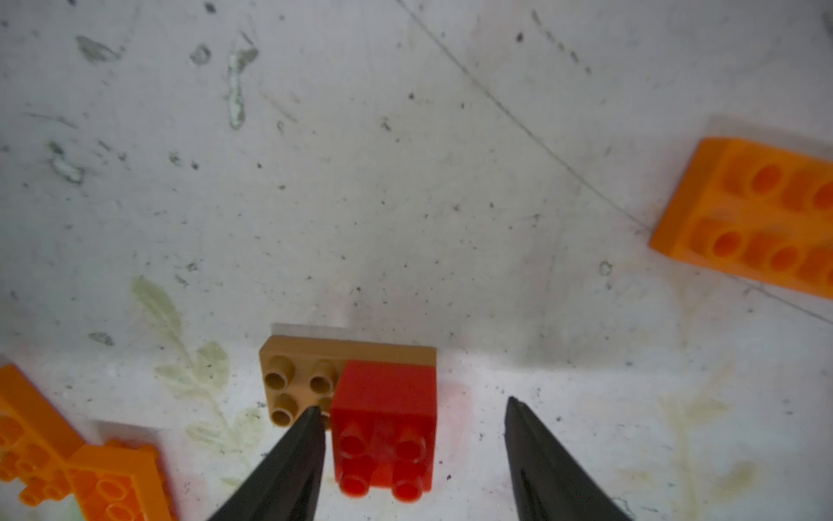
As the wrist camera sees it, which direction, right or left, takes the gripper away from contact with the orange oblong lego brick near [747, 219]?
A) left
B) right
A) left

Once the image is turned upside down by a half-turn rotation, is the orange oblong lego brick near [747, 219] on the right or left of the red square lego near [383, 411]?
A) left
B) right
A) left

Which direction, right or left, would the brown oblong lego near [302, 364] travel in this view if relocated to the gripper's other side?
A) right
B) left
A) right

